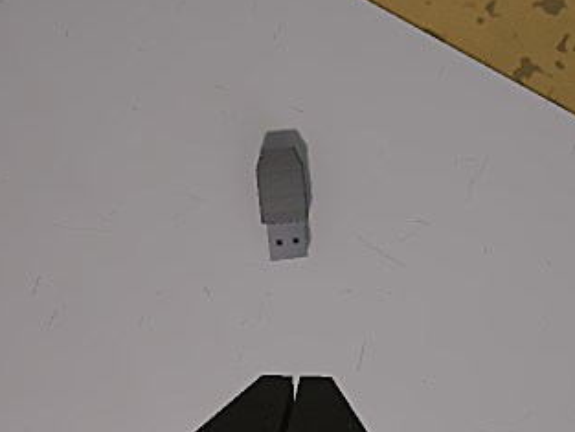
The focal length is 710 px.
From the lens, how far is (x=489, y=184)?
0.772 ft

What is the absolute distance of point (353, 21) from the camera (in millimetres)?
233

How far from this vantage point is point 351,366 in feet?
0.780

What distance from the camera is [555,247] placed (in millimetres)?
236

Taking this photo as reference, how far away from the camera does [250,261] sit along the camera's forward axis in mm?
236

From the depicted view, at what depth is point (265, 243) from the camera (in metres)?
0.236

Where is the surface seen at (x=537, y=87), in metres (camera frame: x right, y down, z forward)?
(0.086, -0.044, 0.236)

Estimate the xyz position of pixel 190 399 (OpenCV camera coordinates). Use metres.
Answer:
(-0.031, 0.059, 0.238)

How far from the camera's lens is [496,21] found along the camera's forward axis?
0.235 metres

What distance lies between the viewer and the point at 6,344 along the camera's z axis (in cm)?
23.7
